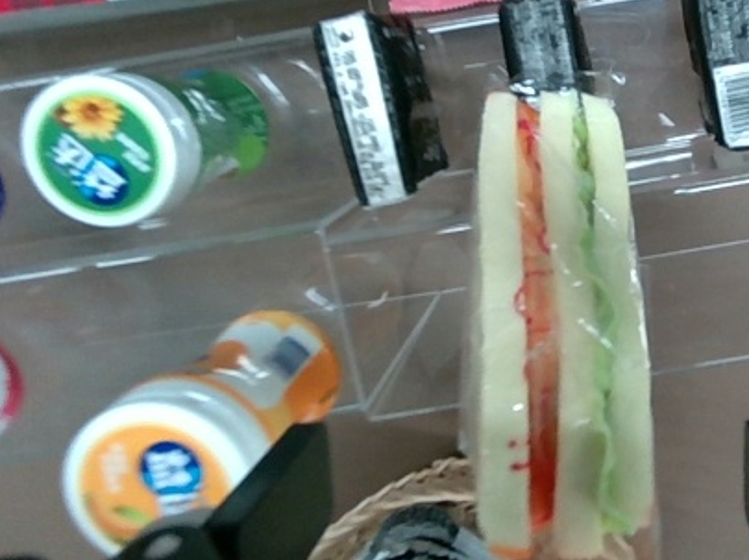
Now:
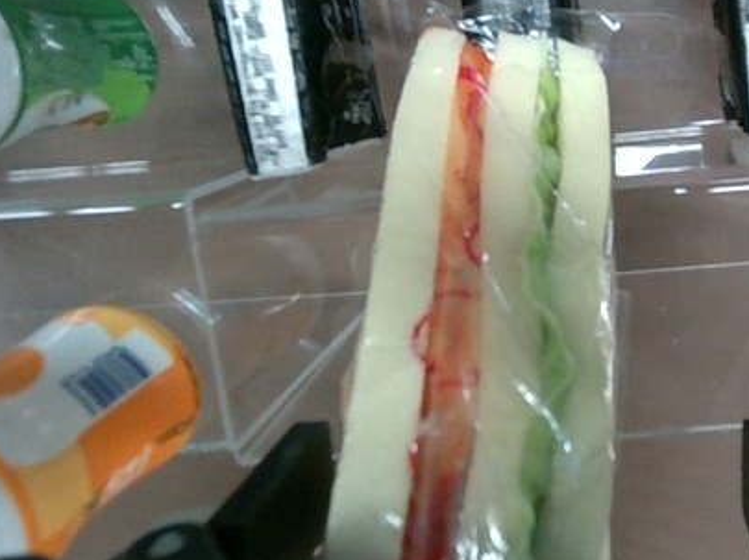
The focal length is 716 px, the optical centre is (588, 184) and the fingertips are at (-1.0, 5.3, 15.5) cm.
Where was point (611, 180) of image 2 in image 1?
[629, 188]
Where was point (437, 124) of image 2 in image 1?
[508, 162]
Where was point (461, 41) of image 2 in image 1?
[515, 100]
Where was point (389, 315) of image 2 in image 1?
[497, 289]
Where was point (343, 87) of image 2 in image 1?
[422, 136]
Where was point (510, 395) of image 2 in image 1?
[580, 332]
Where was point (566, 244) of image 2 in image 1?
[604, 235]
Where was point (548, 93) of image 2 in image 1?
[580, 133]
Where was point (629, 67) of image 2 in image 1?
[631, 99]
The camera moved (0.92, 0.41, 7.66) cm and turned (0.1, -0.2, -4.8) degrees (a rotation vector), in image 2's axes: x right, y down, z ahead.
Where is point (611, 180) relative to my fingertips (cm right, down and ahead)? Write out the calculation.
Same point in image 1: (629, 188)
Lens distortion: small
Corrected for the turn = (629, 188) rotated by (-0.1, 0.2, 4.8) degrees = (631, 193)
Parallax in x = 631 - 611 = 20 px
Pixels from centre = 631 - 588 = 43 px
Depth = (focal length * move right - pixels from centre * move ahead) / parallax = (716 * 0.92 - 43 * 7.66) / 20 = (658.72 - 329.38) / 20 = 329.34 / 20 = 16.5 cm
Right of the camera = (x - centre x) * depth / focal length = (611 - 588) * 16.5 / 716 = 0.5 cm
Down from the camera = (y - centre y) * depth / focal length = (180 - 184) * 16.5 / 716 = -0.1 cm
Offset = (right, down, depth) - fingertips = (0.5, -0.1, 16.5) - (-1.0, 5.3, 15.5) = (1.5, -5.4, 1.0) cm
Between the fingers? no
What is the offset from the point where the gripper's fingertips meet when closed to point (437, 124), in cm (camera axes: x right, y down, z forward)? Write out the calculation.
Same point in image 1: (508, 162)
Lens distortion: small
Corrected for the turn = (508, 162) rotated by (-0.1, 0.2, 4.8) degrees = (513, 157)
Parallax in x = 513 - 437 = 76 px
Pixels from centre = 513 - 588 = -75 px
Depth = (focal length * move right - pixels from centre * move ahead) / parallax = (716 * 0.92 - (-75) * 7.66) / 76 = (658.72 - (-574.5)) / 76 = 1233.22 / 76 = 16.2 cm
Right of the camera = (x - centre x) * depth / focal length = (437 - 588) * 16.2 / 716 = -3.4 cm
Down from the camera = (y - centre y) * depth / focal length = (124 - 184) * 16.2 / 716 = -1.4 cm
Offset = (right, down, depth) - fingertips = (-3.4, -1.4, 16.2) - (-1.0, 5.3, 15.5) = (-2.4, -6.7, 0.7) cm
Between the fingers? no
